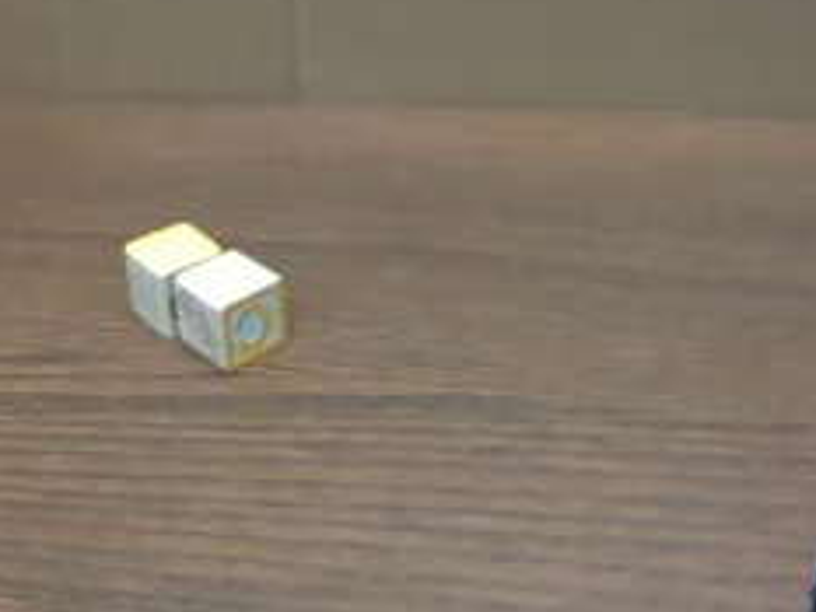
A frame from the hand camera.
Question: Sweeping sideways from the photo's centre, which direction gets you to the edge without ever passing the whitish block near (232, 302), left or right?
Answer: right

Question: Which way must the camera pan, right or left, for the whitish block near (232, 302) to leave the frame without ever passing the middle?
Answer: right

